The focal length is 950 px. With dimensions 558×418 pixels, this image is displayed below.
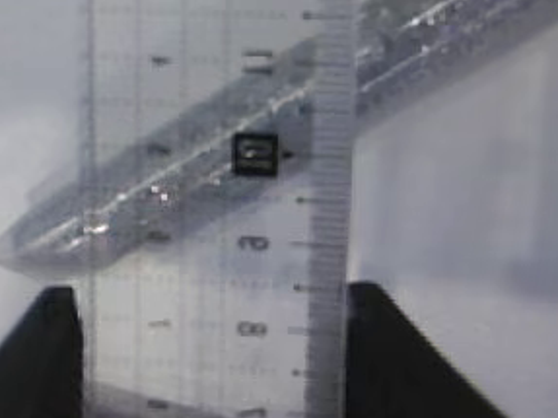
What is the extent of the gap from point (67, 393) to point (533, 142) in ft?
0.252

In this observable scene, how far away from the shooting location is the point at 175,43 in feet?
0.318

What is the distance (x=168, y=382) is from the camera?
0.109 m

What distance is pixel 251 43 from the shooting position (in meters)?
0.097

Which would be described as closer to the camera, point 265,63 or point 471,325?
point 265,63

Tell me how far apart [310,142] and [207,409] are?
33 mm

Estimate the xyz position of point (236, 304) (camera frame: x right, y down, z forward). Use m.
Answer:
(-0.005, 0.010, 0.106)

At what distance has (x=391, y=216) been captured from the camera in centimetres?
14.5

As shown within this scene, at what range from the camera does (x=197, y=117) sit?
10.0 centimetres

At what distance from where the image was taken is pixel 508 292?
147mm

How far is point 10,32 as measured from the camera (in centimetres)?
14.2

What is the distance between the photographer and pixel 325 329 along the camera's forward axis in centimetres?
10.8

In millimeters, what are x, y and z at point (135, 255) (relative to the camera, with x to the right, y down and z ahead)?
(-16, 5, 105)

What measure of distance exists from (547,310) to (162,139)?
0.073 meters

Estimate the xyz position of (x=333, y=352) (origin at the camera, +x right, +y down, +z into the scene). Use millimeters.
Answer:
(6, 16, 108)

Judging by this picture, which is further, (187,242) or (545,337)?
(545,337)

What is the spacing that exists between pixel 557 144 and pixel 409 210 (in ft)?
0.076

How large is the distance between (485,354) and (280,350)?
52 mm

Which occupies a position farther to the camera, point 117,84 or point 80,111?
point 80,111

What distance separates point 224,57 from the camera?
0.320 feet
